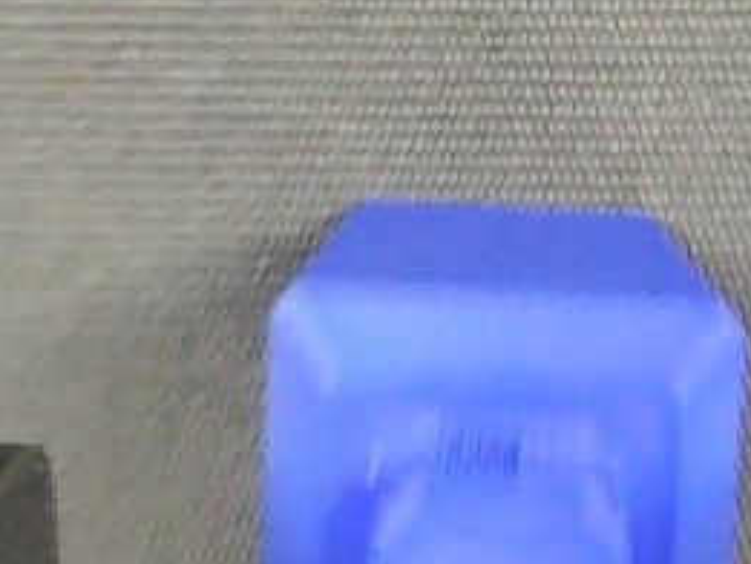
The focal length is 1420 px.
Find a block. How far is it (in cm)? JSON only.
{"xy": [507, 389], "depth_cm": 12.8}
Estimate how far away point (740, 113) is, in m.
0.200
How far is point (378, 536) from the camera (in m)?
0.115
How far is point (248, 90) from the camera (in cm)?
19.9
